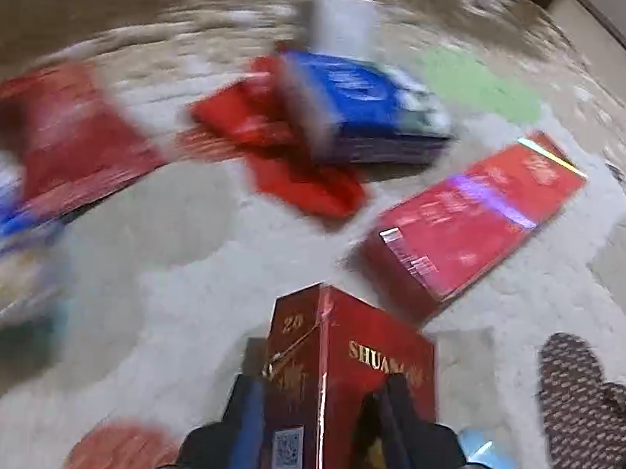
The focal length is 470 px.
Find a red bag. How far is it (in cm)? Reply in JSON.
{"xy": [74, 134], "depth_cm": 15.9}
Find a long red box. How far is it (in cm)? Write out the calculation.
Location: (470, 218)
Opposite edges: (441, 180), (504, 260)
Size in pixels = √((504 - 441)² + (260 - 180)²) = 102 px
Physical size ≈ 4.2 cm
Depth = focal length × physical size / size in pixels = 470 × 4.2 / 102 = 19.4 cm
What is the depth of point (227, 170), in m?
0.193
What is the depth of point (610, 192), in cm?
27.5
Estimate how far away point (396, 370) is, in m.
0.139
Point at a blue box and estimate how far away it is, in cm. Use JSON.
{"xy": [363, 111], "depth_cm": 18.3}
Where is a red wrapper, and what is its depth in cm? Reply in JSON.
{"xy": [295, 164], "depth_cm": 19.6}
